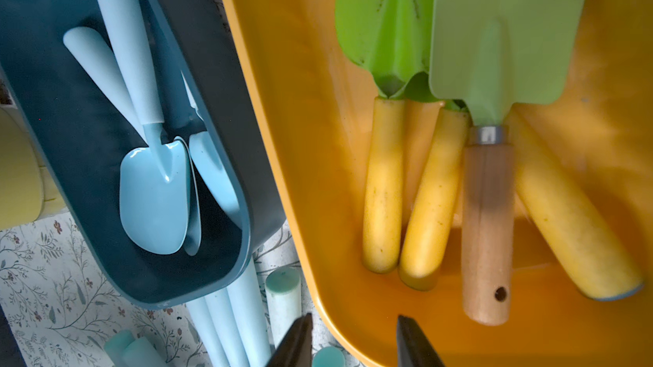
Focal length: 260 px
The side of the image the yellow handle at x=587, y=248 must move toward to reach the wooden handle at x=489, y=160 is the left.
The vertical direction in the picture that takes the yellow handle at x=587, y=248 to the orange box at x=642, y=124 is up.
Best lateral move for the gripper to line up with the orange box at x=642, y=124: right.
